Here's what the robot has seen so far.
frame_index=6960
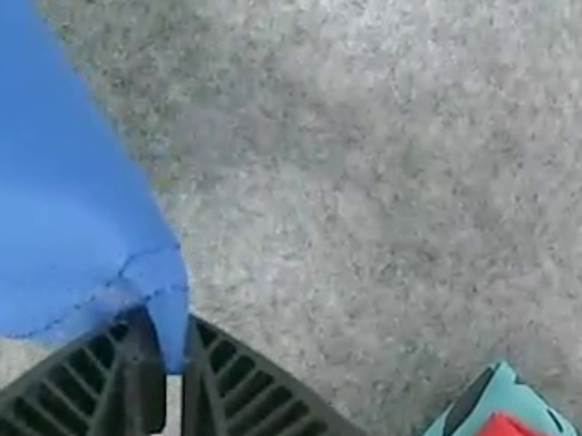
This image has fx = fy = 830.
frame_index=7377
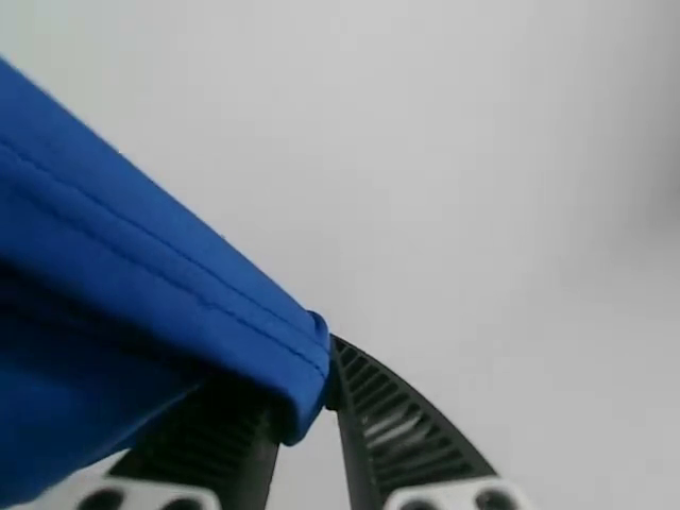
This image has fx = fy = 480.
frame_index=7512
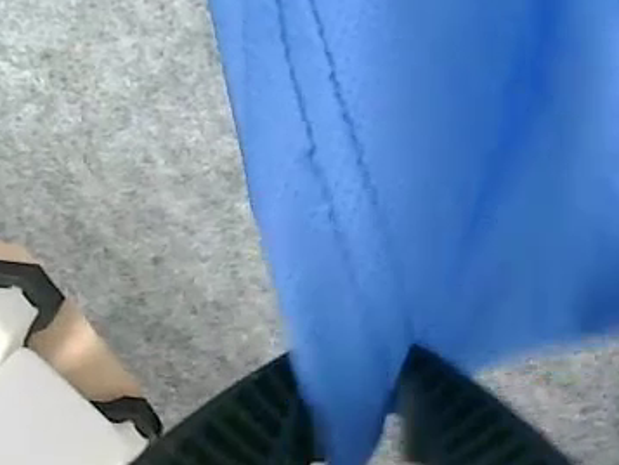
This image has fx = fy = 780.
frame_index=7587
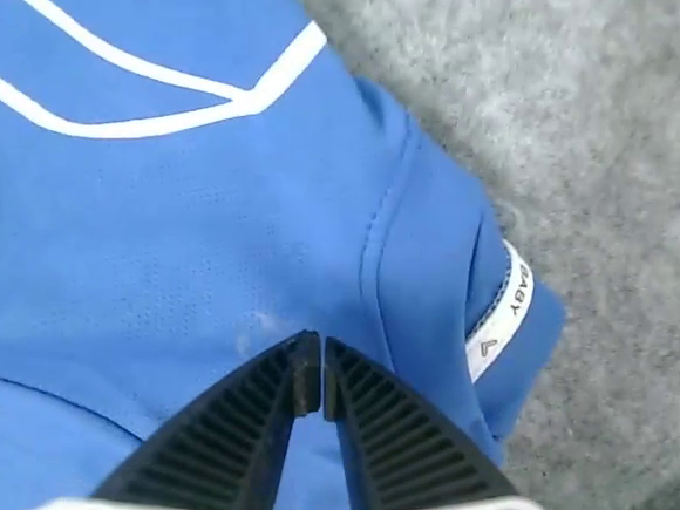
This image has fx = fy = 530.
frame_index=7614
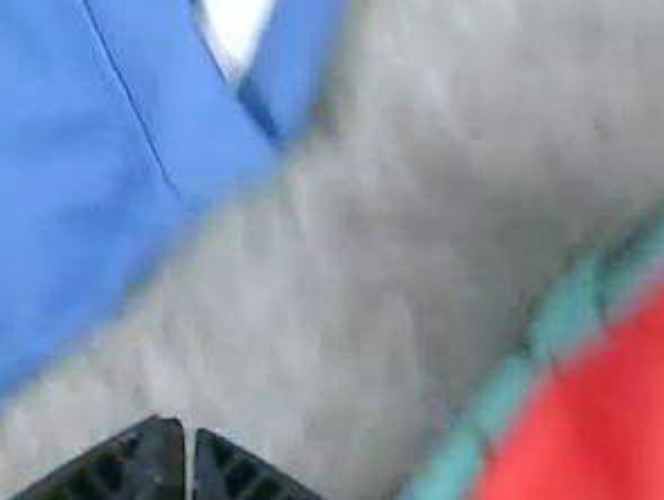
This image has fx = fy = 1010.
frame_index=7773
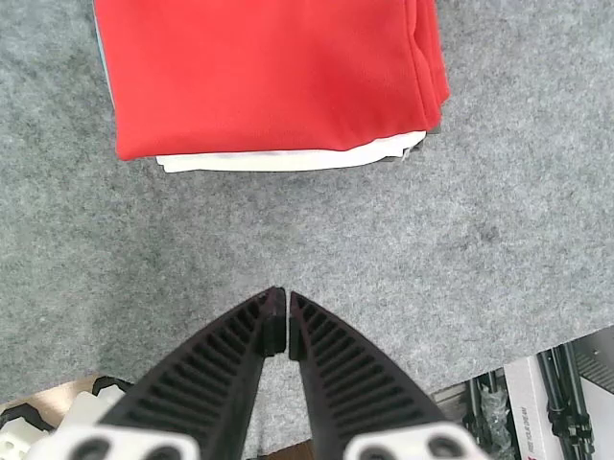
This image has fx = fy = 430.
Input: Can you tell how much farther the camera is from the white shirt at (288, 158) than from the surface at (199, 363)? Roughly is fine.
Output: About 13cm.
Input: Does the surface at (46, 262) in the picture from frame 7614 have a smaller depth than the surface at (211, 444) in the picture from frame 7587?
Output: No.
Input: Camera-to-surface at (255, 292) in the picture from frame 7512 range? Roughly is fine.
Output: About 23cm.
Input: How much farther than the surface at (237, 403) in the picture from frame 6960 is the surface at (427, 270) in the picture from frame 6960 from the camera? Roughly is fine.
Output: About 19cm.
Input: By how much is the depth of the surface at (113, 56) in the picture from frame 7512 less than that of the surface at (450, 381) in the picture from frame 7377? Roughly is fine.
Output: 31cm.
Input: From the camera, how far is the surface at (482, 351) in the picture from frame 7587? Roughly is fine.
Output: About 14cm.
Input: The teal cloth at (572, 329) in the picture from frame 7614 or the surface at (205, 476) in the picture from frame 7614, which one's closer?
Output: The surface at (205, 476) in the picture from frame 7614.
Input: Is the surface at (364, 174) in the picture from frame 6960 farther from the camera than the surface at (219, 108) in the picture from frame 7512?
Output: Yes.
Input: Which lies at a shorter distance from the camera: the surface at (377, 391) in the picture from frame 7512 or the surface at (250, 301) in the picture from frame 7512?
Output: The surface at (377, 391) in the picture from frame 7512.
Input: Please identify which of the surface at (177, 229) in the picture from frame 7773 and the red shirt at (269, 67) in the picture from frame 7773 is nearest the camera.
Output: The red shirt at (269, 67) in the picture from frame 7773.
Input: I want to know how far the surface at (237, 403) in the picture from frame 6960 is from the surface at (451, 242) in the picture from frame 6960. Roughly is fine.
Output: About 20cm.
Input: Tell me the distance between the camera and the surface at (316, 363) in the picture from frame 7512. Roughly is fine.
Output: About 13cm.
